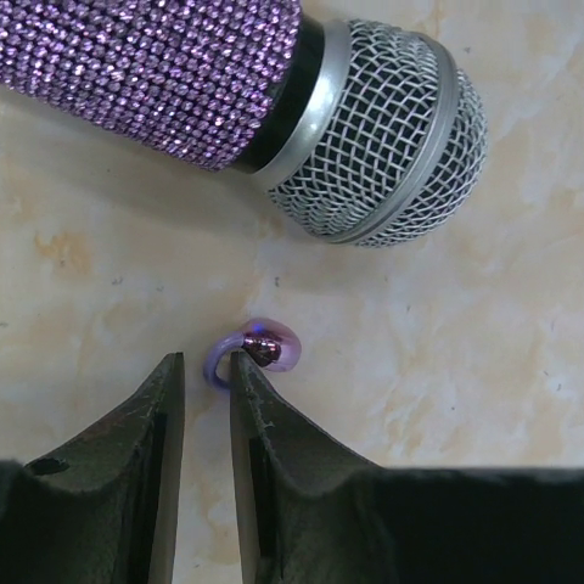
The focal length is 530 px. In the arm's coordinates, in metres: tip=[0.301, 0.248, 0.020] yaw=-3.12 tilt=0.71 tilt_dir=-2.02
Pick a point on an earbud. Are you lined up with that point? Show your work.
Earbud: pixel (264, 337)
Spot straight below the gripper: (200, 362)
Offset right in the image ≈ 0.019 m
Offset up in the image ≈ 0.007 m
Image right, in the arm's axes = (cos(yaw), sin(yaw)) = (cos(-3.12), sin(-3.12)) = (-1.000, -0.022)
Image up, in the arm's axes = (-sin(yaw), cos(yaw)) = (0.022, -1.000)
Move = offset right × image right + offset up × image up = 0.019 × (-1.000, -0.022) + 0.007 × (0.022, -1.000) = (-0.019, -0.007) m
New position = tip + move = (0.301, 0.248) + (-0.019, -0.007) = (0.282, 0.241) m
Distance to move = √((-0.019)² + (-0.007)²) = 0.02025 m
Lined up (within 0.02 m)? 0.02025 ≥ 0.02, so no
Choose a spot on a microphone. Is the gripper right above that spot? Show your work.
Microphone: pixel (332, 106)
Spot straight below the gripper: (200, 362)
Offset right in the image ≈ 0.011 m
Offset up in the image ≈ 0.068 m
Image right, in the arm's axes = (cos(yaw), sin(yaw)) = (cos(-3.12), sin(-3.12)) = (-1.000, -0.022)
Image up, in the arm's axes = (-sin(yaw), cos(yaw)) = (0.022, -1.000)
Move = offset right × image right + offset up × image up = 0.011 × (-1.000, -0.022) + 0.068 × (0.022, -1.000) = (-0.010, -0.068) m
New position = tip + move = (0.301, 0.248) + (-0.010, -0.068) = (0.291, 0.180) m
Distance to move = √((-0.010)² + (-0.068)²) = 0.069 m
Lined up (within 0.02 m)? 0.069 ≥ 0.02, so no
